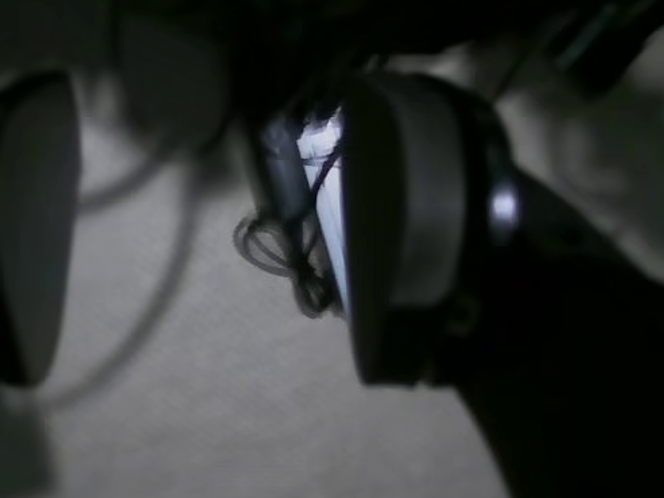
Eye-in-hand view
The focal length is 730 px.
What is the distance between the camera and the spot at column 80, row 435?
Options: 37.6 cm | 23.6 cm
23.6 cm

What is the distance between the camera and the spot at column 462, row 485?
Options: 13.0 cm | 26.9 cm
26.9 cm

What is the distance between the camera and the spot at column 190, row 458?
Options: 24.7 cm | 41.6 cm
24.7 cm

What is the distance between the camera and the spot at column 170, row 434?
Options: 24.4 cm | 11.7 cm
24.4 cm

